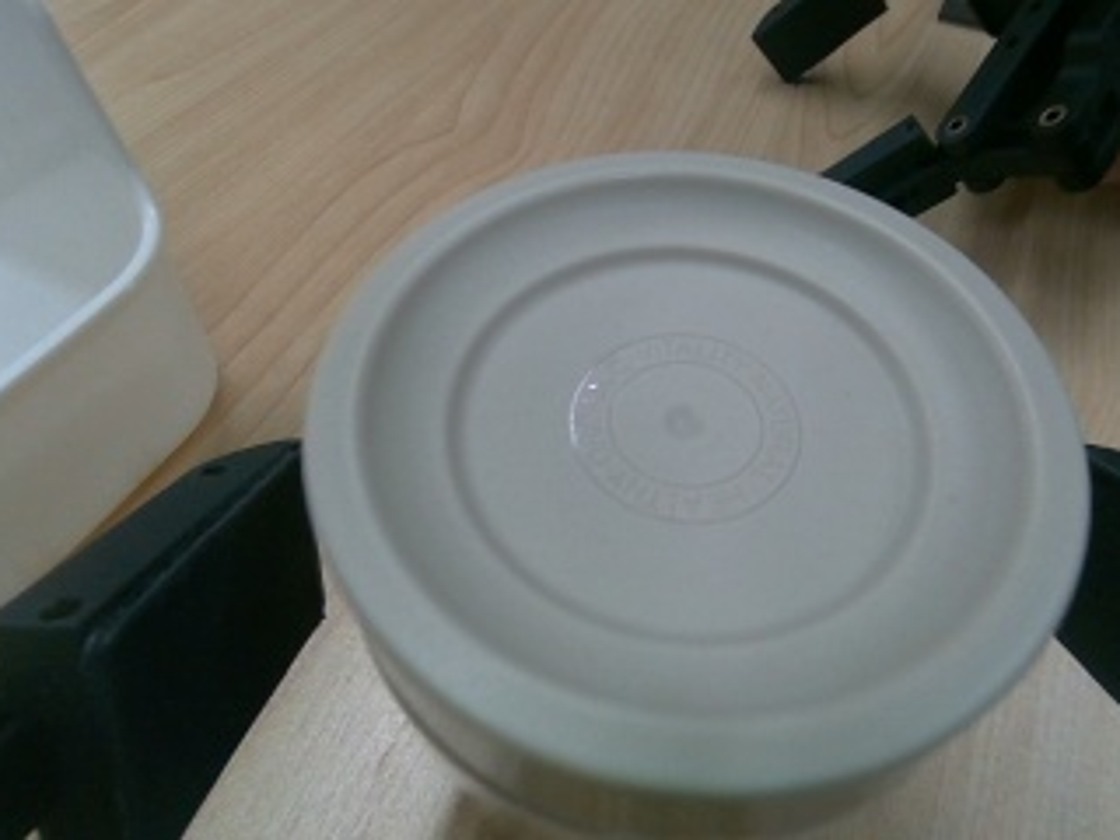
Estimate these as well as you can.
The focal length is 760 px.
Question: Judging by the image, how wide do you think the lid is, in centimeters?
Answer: That'd be about 7.2cm.

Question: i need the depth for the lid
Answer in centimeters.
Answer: The depth is 8.0cm.

